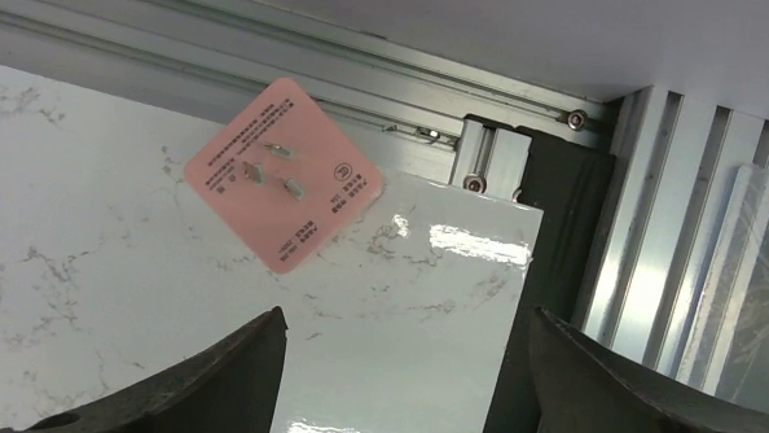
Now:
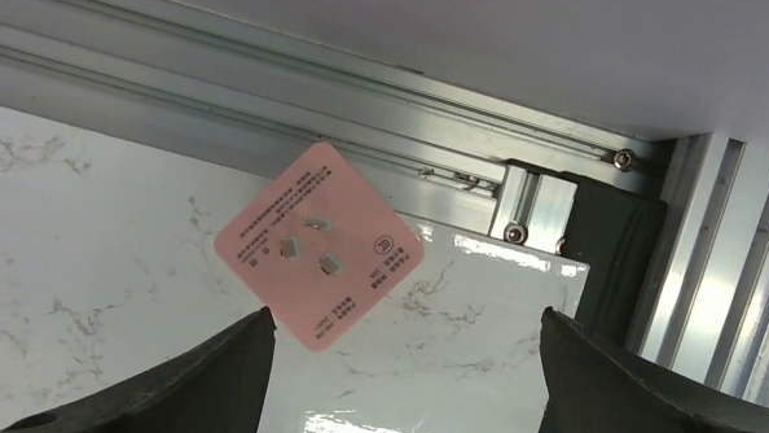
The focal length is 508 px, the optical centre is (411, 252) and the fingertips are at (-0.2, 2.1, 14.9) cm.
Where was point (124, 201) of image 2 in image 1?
[98, 150]
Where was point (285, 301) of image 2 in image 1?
[251, 224]
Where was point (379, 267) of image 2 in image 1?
[339, 193]
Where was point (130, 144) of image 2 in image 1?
[102, 95]
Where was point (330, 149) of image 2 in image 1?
[293, 84]
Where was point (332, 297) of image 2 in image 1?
[295, 221]
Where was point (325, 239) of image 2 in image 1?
[288, 166]
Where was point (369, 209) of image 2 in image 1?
[329, 139]
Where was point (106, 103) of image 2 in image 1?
[81, 59]
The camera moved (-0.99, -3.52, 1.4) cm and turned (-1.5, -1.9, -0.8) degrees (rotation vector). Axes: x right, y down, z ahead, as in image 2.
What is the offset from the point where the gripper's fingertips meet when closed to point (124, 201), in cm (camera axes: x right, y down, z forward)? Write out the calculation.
Same point in image 1: (98, 150)
Lens distortion: small
Corrected for the turn = (98, 150) rotated by (1.5, 1.9, 0.8) degrees = (121, 134)
Disparity in y = 134 − 201 = -67 px
Pixels from centre = 134 − 252 = -118 px
Depth = (focal length × move down − pixels from centre × move ahead) / disparity = (508 × (-3.52) − (-118) × 1.4) / (-67) = (-1788.16 − (-165.2)) / (-67) = -1622.96 / (-67) = 24.2 cm
Right of the camera ≈ -13.9 cm
Down from the camera ≈ -2.4 cm
Offset = (right, down, depth) − fingertips = (-13.9, -2.4, 24.2) − (-0.2, 2.1, 14.9) = (-13.7, -4.5, 9.3) cm
Between the fingers? no
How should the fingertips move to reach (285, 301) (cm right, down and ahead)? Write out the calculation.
Same point in image 1: (251, 224)
Lens distortion: small
Corrected for the turn = (251, 224) rotated by (1.5, 1.9, 0.8) degrees = (270, 209)
Disparity in y = 209 − 301 = -92 px
Pixels from centre = 209 − 252 = -43 px
Depth = (focal length × move down − pixels from centre × move ahead) / disparity = (508 × (-3.52) − (-43) × 1.4) / (-92) = (-1788.16 − (-60.2)) / (-92) = -1727.96 / (-92) = 18.8 cm
Right of the camera = (x − centre x) × depth / focal length = (285 − 411) × 18.8 / 508 = -4.7 cm
Down from the camera = (y − centre y) × depth / focal length = (301 − 252) × 18.8 / 508 = 1.8 cm
Offset = (right, down, depth) − fingertips = (-4.7, 1.8, 18.8) − (-0.2, 2.1, 14.9) = (-4.5, -0.3, 3.9) cm
Between the fingers? no
